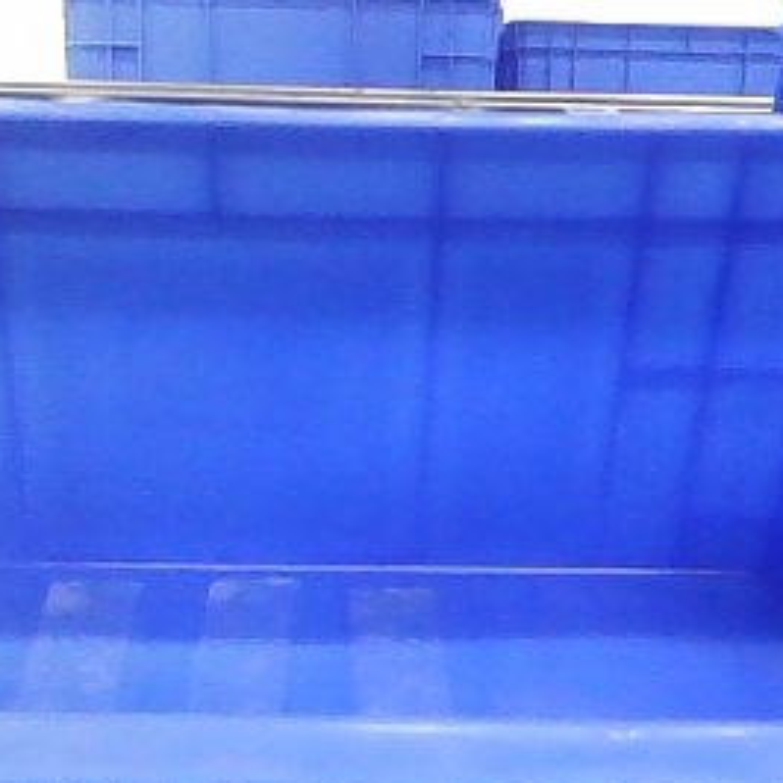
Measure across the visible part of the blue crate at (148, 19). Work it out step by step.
Physical span ≈ 42.5 cm
Opposite edges: (67, 16), (499, 29)
Apparent span = √((499 - 67)² + (29 - 16)²) = 432 px
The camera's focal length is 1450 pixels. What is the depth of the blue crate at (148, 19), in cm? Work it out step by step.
Depth = focal length · physical span / apparent span = 1450 · 42.5 / 432 = 142.7 cm
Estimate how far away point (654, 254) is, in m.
0.462
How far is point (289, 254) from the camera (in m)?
0.456
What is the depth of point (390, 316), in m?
0.469
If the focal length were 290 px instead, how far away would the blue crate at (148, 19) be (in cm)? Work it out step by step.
Depth = focal length · physical span / apparent span = 290 · 42.5 / 432 = 28.5 cm
